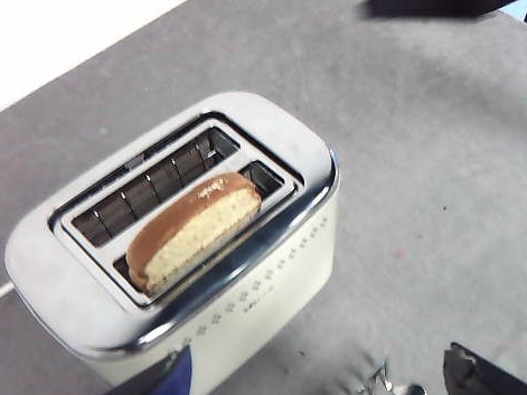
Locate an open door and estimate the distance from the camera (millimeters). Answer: No open door visible.
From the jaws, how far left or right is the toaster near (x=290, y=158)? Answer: Left by 24 mm.
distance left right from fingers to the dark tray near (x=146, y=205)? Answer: Not in view.
